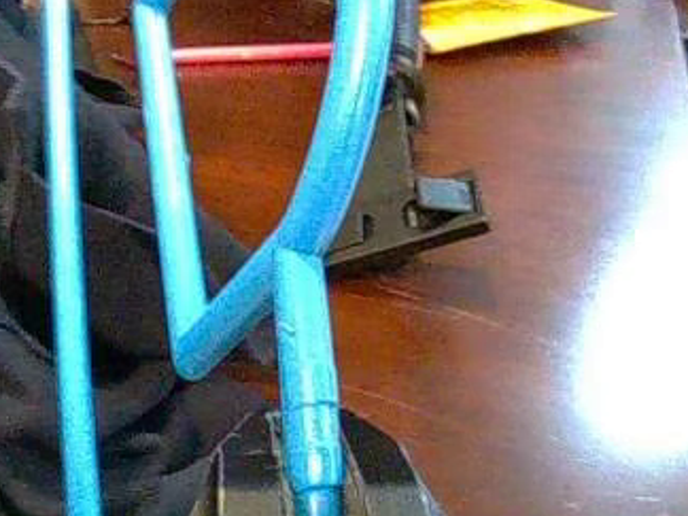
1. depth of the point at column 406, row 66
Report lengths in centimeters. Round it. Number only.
44
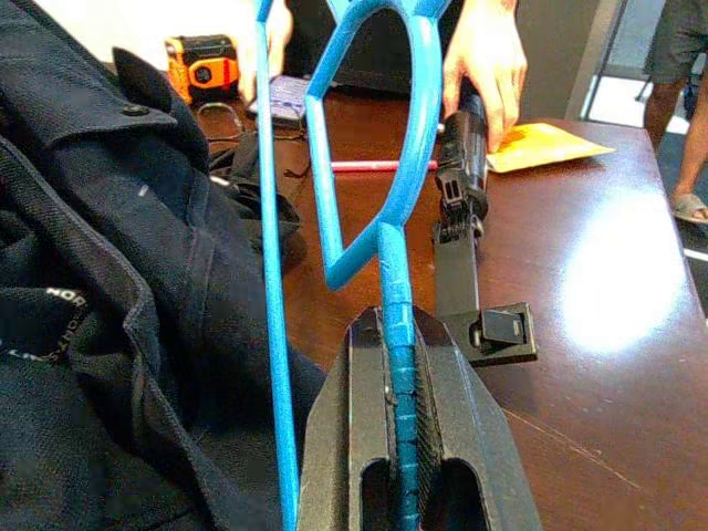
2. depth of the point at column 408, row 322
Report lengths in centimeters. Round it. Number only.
9
